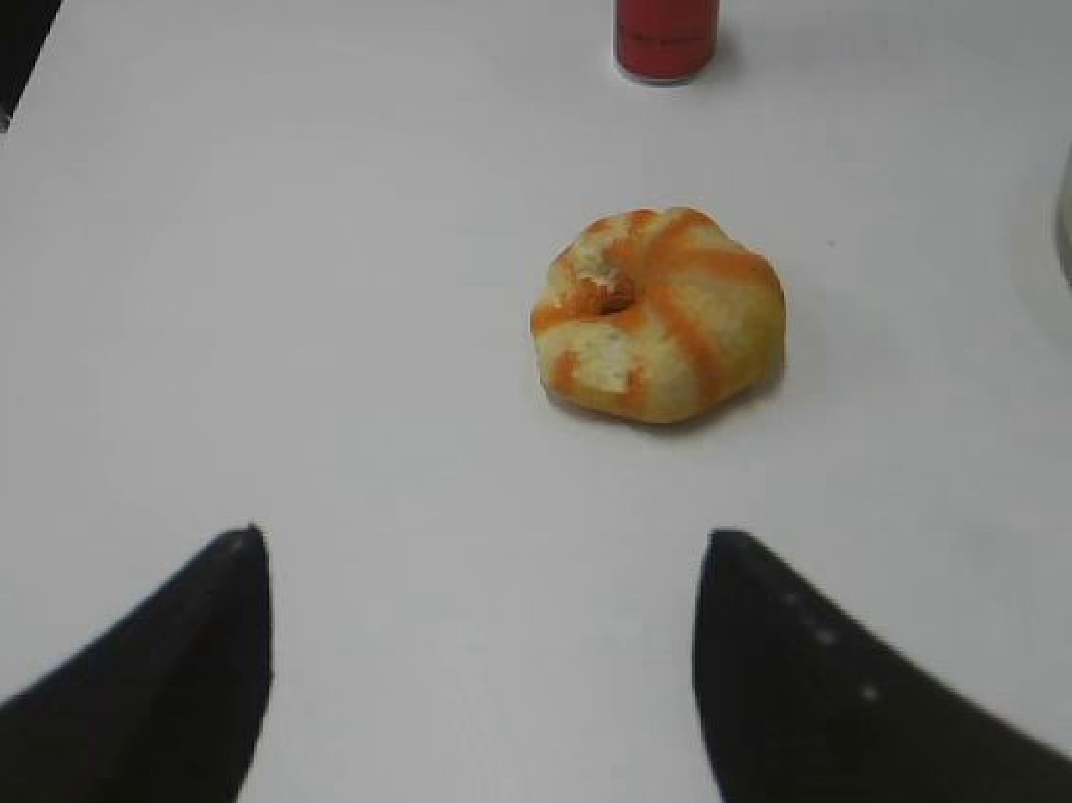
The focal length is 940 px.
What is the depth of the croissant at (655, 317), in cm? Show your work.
Real size ≈ 9.2 cm
Edges: (530, 323), (784, 311)
Size in pixels = sqrt((784 - 530)^2 + (323 - 311)^2) = 254 px
Distance = focal length * real size / size in pixels = 940 * 9.2 / 254 = 34.0 cm
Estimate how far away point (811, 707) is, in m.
0.084
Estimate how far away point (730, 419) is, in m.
0.364
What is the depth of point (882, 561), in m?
0.324
